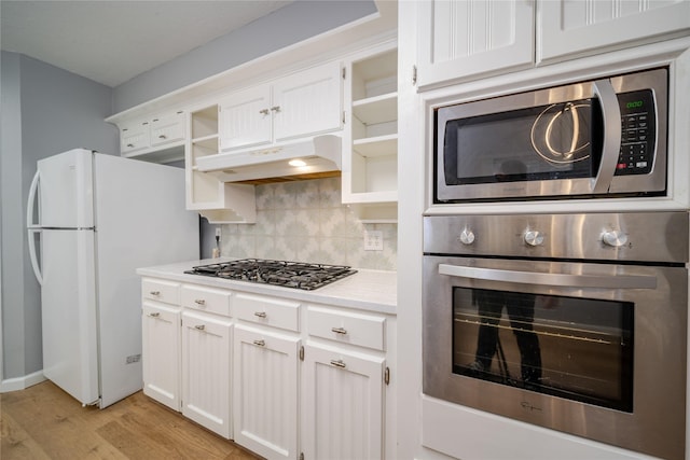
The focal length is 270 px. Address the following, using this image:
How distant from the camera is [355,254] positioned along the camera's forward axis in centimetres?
182

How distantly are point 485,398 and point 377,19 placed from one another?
5.30ft

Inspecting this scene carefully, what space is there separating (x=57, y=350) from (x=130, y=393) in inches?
26.5

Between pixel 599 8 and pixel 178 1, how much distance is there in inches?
89.8

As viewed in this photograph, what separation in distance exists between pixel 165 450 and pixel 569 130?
7.80 ft

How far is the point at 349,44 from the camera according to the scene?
145cm

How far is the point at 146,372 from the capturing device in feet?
6.24

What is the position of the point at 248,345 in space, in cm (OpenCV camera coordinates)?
(-50, 60, 141)

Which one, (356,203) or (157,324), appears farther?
(157,324)

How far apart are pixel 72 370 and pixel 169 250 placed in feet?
3.34

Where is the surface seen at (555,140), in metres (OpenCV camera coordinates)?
(0.61, -0.26, 0.79)

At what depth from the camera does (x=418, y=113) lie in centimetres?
93

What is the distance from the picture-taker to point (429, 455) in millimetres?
948

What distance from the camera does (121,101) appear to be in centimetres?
285

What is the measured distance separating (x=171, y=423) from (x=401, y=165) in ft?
6.96

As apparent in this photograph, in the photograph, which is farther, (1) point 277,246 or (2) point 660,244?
(1) point 277,246

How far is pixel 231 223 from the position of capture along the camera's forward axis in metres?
2.37

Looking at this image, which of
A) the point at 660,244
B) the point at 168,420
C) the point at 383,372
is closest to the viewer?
the point at 660,244

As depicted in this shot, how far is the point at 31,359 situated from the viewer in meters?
2.27

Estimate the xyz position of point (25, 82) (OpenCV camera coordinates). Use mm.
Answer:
(-2679, -1238, 2275)

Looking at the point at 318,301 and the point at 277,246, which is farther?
the point at 277,246

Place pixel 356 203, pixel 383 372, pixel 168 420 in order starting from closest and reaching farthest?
pixel 383 372
pixel 356 203
pixel 168 420

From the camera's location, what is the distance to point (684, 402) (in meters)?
0.68
